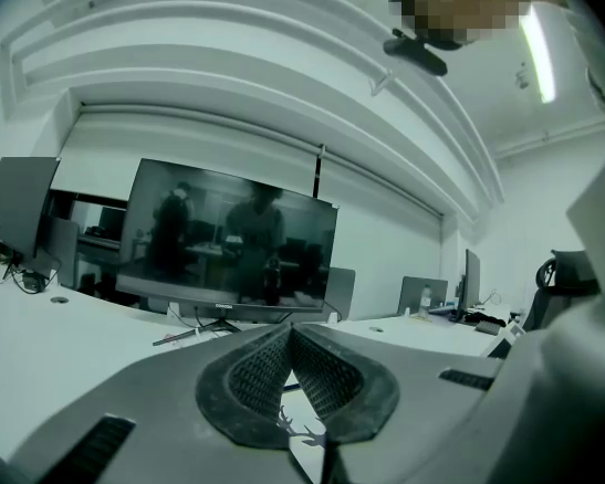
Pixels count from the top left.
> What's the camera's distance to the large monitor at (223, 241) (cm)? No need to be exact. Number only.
40
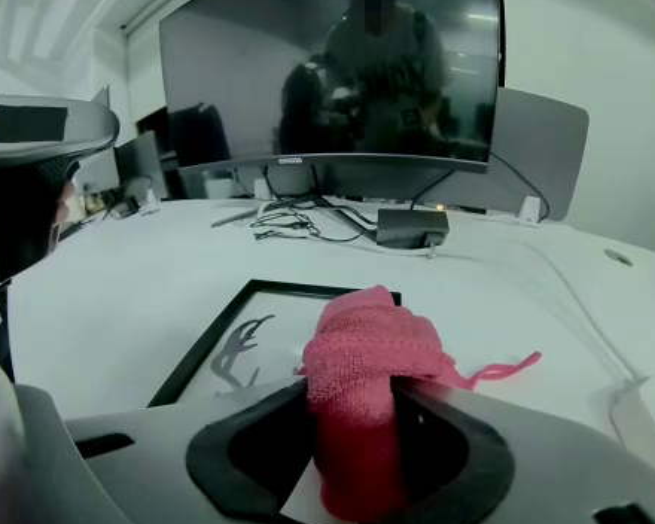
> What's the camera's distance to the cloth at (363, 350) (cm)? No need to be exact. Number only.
9
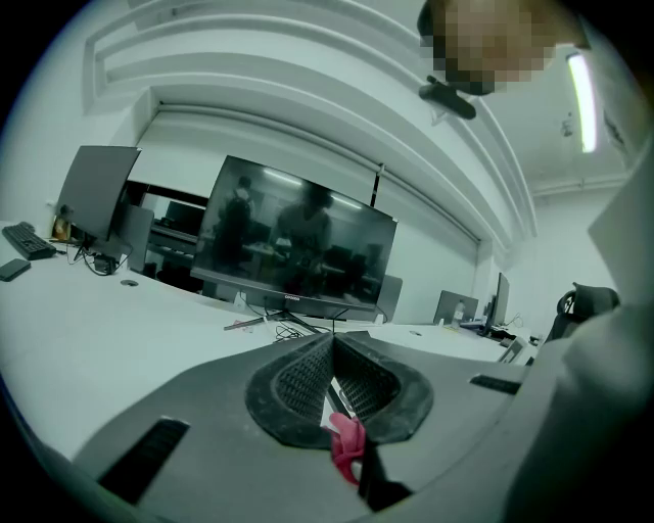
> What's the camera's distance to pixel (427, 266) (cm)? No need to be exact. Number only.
119
